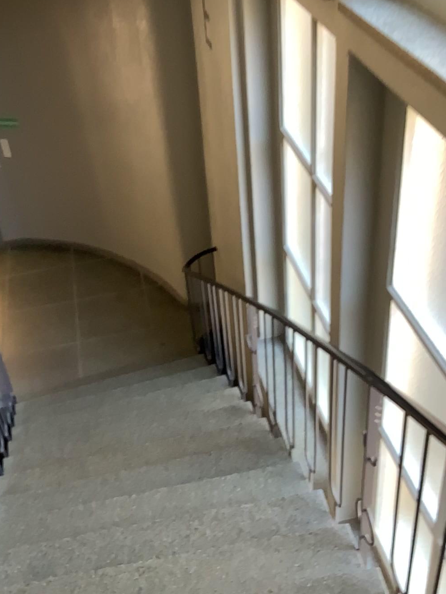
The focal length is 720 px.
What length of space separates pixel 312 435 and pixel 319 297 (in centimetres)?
94

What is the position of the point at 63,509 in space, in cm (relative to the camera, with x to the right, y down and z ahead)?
(-80, 107, 360)

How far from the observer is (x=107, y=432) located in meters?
4.68

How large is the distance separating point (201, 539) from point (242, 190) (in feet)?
7.99

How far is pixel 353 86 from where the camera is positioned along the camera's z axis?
8.45ft

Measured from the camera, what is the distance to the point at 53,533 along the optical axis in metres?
3.36

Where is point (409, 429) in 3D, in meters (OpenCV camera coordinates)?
(0.57, 0.40, 2.22)

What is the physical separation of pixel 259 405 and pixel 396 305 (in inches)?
70.8

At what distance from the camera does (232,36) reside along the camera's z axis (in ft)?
13.8

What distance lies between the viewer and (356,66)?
2496 mm

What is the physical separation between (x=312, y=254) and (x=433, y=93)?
228 centimetres

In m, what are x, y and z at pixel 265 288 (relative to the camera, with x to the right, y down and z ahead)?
(0.29, -0.06, 4.87)

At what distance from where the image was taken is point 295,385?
3437 mm

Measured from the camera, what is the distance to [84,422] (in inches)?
194

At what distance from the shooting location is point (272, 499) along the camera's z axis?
3443 mm

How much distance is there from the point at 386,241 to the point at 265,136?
1.69 m

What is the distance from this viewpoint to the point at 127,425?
475 cm

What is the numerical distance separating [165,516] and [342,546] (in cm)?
87
